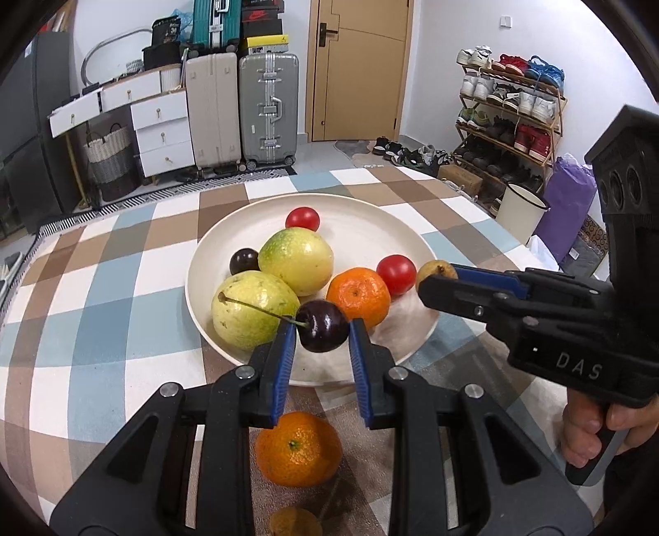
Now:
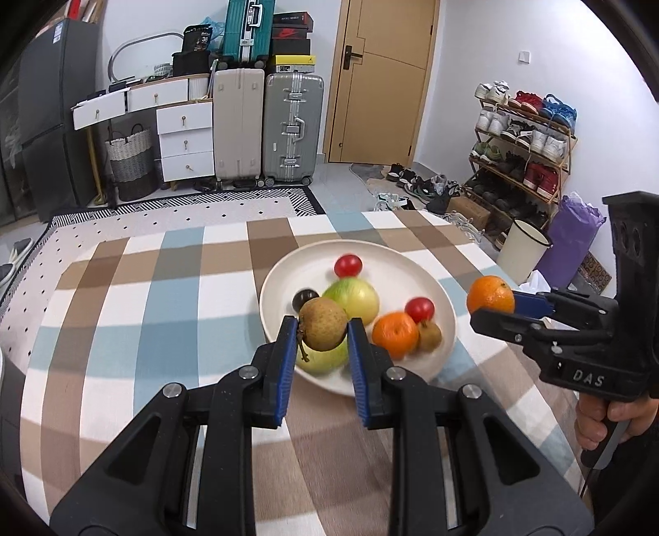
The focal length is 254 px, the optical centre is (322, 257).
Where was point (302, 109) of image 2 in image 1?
[278, 88]
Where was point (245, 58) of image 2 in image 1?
[216, 44]
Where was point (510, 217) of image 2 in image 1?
[504, 182]
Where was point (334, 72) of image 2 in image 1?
[310, 50]
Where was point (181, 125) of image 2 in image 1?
[156, 117]
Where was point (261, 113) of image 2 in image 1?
[236, 96]
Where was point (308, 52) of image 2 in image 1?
[280, 32]
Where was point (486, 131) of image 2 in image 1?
[471, 96]
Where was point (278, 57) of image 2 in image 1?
[250, 39]
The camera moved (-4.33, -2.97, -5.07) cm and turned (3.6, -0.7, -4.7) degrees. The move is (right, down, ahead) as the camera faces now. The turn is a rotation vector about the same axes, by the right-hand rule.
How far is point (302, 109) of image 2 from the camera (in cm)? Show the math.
Match in image 1: (278, 88)
Lens distortion: too large to triangulate
Depth by eye ≈ 130.2 cm
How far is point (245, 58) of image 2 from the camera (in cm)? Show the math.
Match in image 1: (216, 44)
Lens distortion: too large to triangulate
Depth by eye ≈ 105.7 cm
